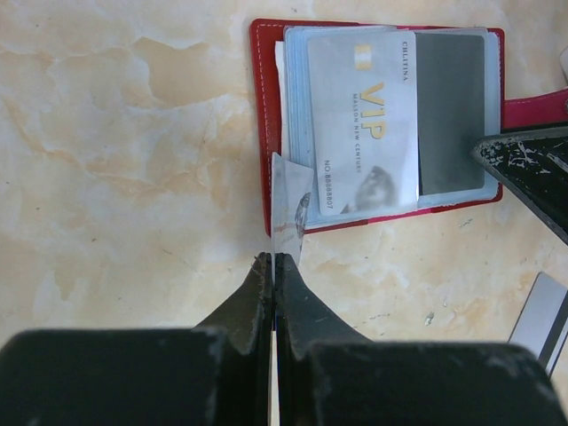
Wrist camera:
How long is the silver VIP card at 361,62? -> 8.7 cm
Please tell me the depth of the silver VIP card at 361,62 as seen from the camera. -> 18.1 cm
